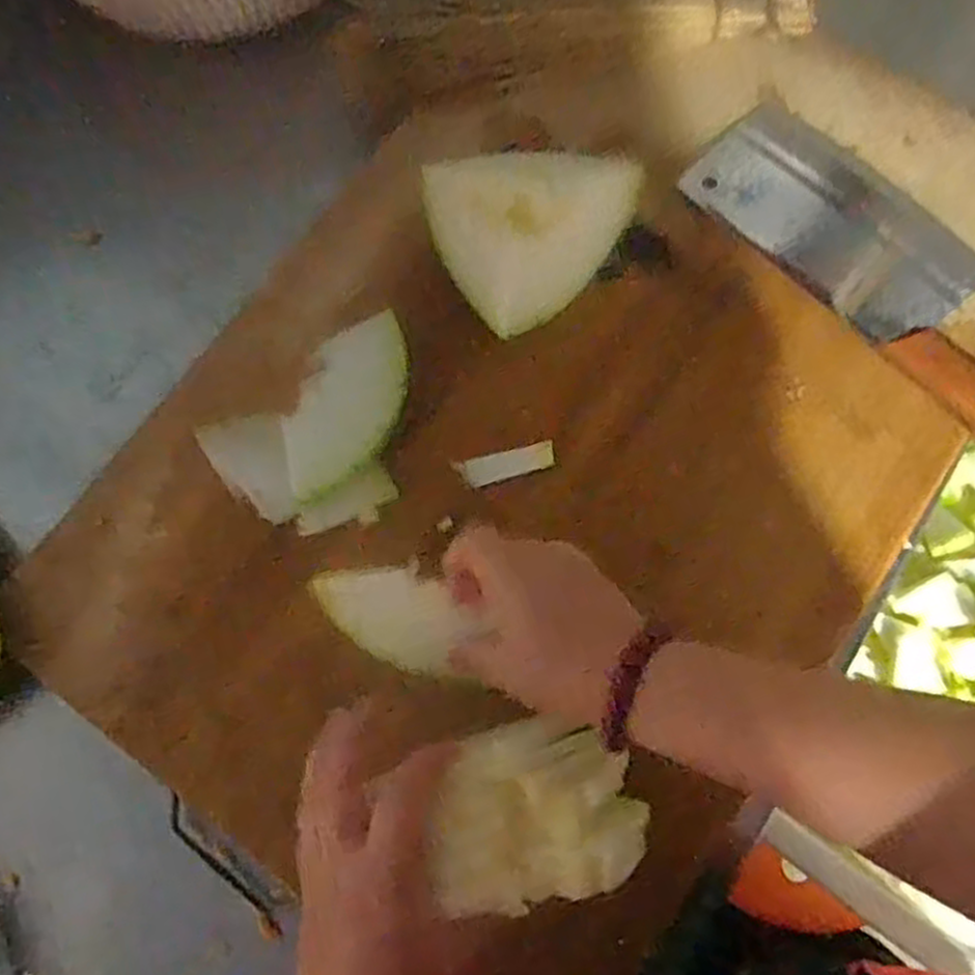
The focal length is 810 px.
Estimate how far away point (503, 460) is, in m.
0.506
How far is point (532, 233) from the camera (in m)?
0.472
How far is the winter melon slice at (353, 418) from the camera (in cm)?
50.9
